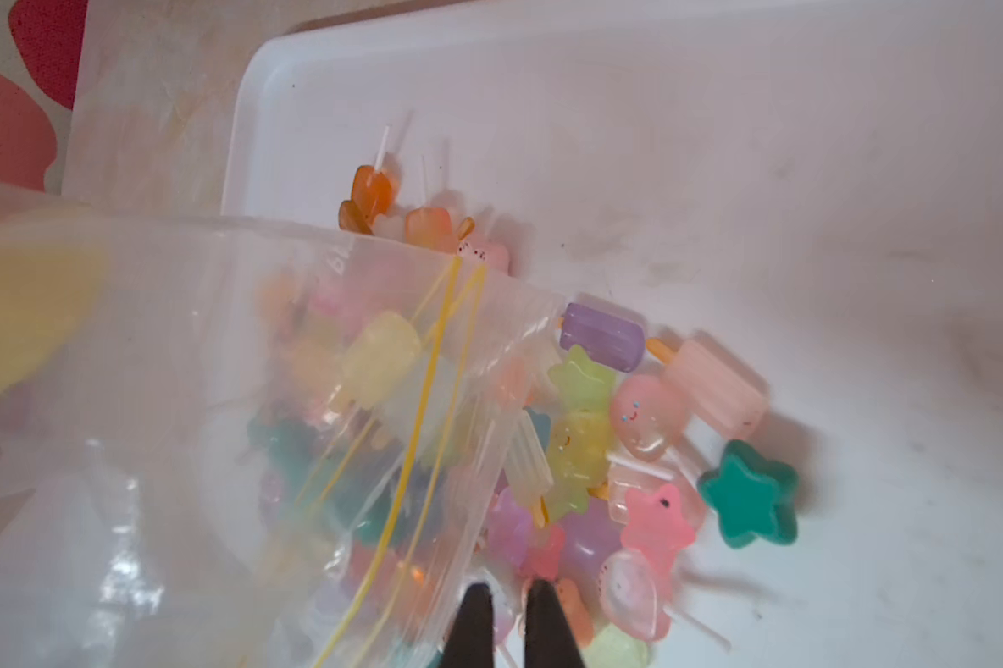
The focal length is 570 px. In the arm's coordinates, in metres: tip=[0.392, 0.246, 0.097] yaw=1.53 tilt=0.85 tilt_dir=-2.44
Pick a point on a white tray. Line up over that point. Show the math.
White tray: pixel (929, 156)
Spot straight below the gripper: (677, 524)
Gap right in the picture ≈ 0.062 m
Gap up in the picture ≈ 0.085 m
Picture right, in the arm's axes = (cos(yaw), sin(yaw)) = (cos(1.53), sin(1.53)) = (0.041, 0.999)
Picture up, in the arm's axes = (-sin(yaw), cos(yaw)) = (-0.999, 0.041)
Move = gap right · picture right + gap up · picture up = 0.062 · (0.041, 0.999) + 0.085 · (-0.999, 0.041) = (-0.082, 0.065) m
Target = tip + move = (0.392, 0.246) + (-0.082, 0.065) = (0.310, 0.311) m
Distance to move = √((-0.082)² + 0.065²) = 0.105 m
Lined up before the move (within 0.02 m)? 0.105 ≥ 0.02, so no
